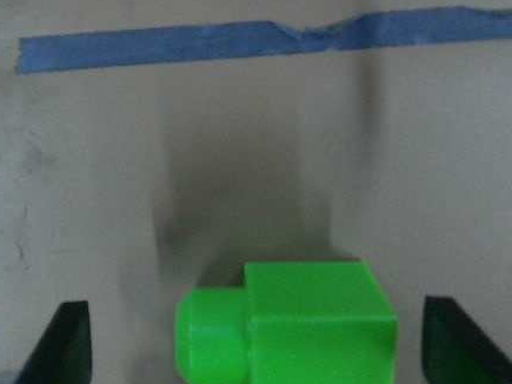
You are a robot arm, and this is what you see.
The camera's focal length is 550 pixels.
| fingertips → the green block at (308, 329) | 2.6 centimeters |
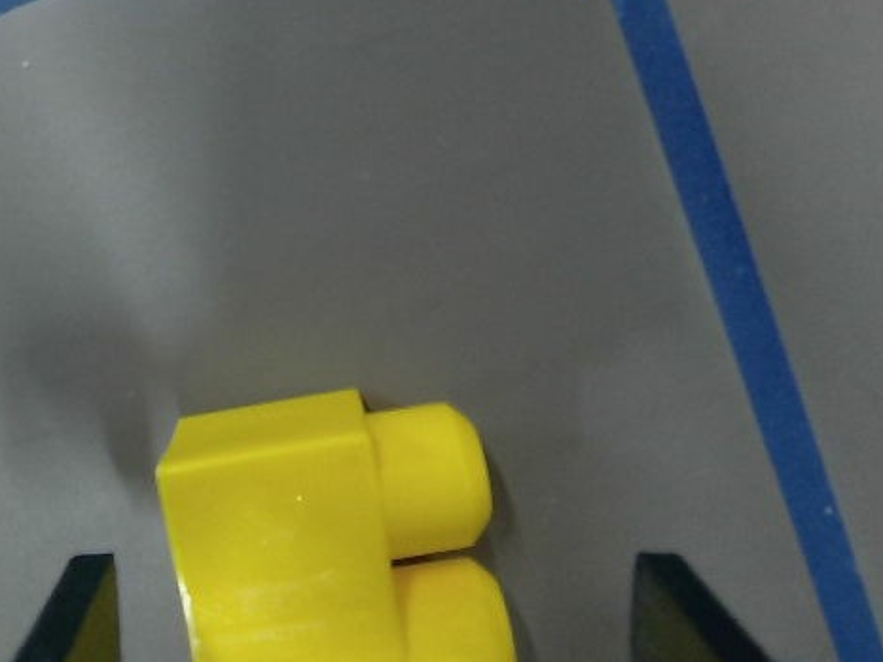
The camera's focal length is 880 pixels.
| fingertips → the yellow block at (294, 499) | 2.4 centimeters |
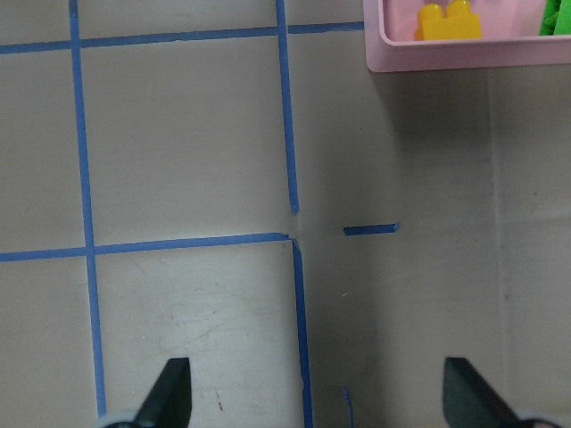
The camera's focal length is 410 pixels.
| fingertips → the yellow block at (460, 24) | 44.3 centimeters |
